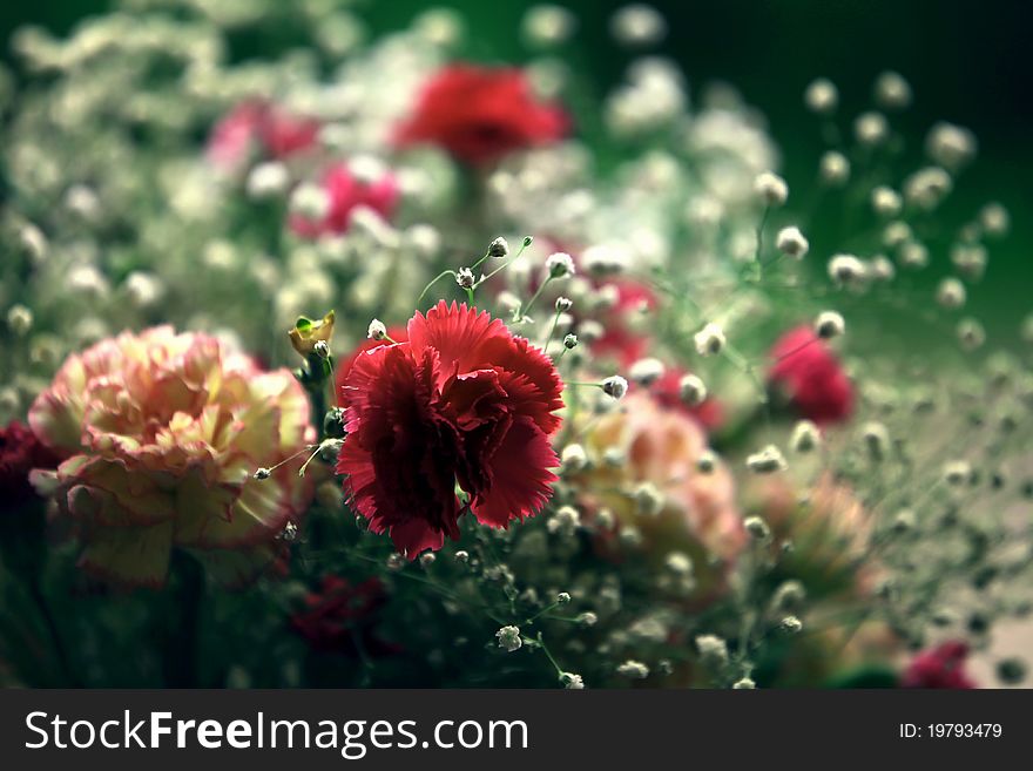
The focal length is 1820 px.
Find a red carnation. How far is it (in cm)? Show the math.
Position in the image: (450, 427)
Endpoints: (382, 531), (511, 333)
Apparent size = √((511 − 382)² + (531 − 333)²) = 236 px
Physical size ≈ 5.0 cm
Depth = focal length × physical size ÷ apparent size = 1820 × 5.0 ÷ 236 = 38.6 cm
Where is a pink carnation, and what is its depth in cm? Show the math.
Position in the image: (173, 453)
Endpoints: (29, 411), (306, 498)
Apparent size = √((306 − 29)² + (498 − 411)²) = 290 px
Physical size ≈ 6.6 cm
Depth = focal length × physical size ÷ apparent size = 1820 × 6.6 ÷ 290 = 41.4 cm
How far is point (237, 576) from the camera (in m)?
0.415
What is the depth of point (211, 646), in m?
0.469
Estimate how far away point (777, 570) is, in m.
0.495
